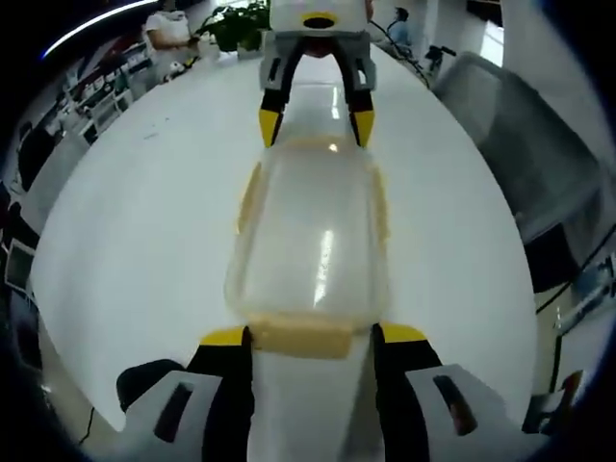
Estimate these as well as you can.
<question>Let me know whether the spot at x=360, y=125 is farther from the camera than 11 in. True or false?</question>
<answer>false</answer>
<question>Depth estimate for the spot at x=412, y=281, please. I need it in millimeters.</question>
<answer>138 mm</answer>
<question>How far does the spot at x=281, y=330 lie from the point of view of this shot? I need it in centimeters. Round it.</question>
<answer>12 cm</answer>
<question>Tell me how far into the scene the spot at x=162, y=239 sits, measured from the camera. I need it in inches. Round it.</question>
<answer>6 in</answer>
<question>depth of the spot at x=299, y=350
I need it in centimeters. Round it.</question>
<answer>12 cm</answer>
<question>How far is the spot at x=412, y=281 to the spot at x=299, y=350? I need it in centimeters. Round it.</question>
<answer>9 cm</answer>
